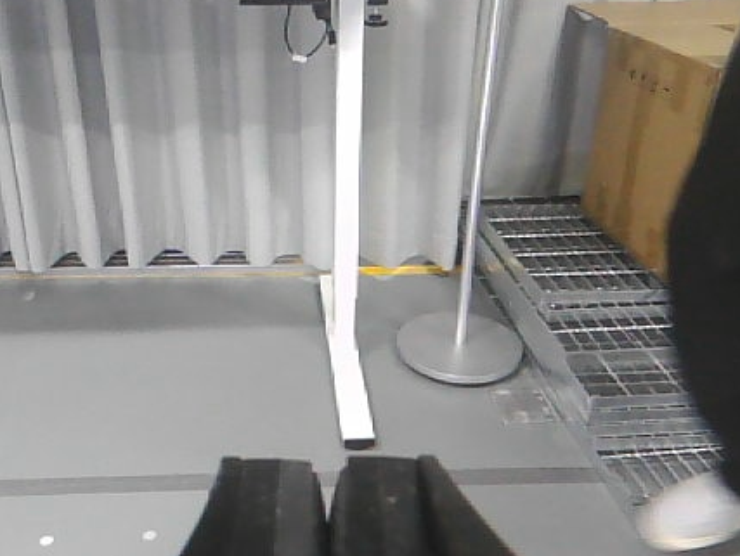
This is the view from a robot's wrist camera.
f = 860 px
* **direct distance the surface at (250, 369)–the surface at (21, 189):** 73 centimetres
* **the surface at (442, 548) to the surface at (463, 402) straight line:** 166 centimetres
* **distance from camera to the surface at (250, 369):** 181 centimetres
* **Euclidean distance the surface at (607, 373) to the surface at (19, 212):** 139 centimetres
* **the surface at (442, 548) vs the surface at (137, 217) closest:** the surface at (442, 548)
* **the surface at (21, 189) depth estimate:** 202 centimetres
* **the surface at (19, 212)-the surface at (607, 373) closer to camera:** the surface at (607, 373)
